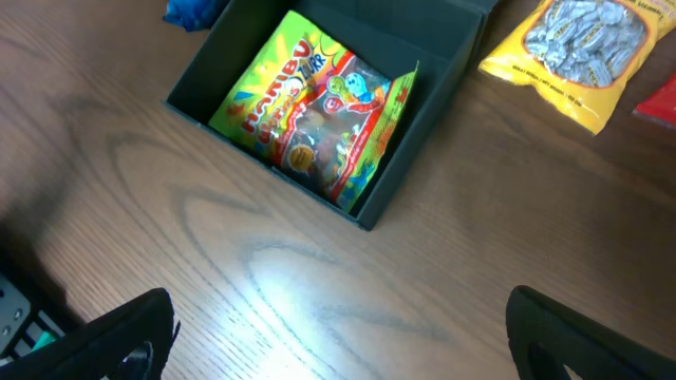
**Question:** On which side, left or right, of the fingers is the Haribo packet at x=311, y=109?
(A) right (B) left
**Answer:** (B) left

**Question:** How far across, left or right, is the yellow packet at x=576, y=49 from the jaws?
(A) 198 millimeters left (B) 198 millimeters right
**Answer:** (B) 198 millimeters right

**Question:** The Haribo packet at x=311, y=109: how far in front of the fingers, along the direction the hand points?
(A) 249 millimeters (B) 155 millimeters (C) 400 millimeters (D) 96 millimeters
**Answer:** (A) 249 millimeters

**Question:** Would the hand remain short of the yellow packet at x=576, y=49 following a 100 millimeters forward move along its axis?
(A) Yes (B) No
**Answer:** (A) Yes

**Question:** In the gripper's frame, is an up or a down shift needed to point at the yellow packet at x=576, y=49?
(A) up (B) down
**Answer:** (A) up

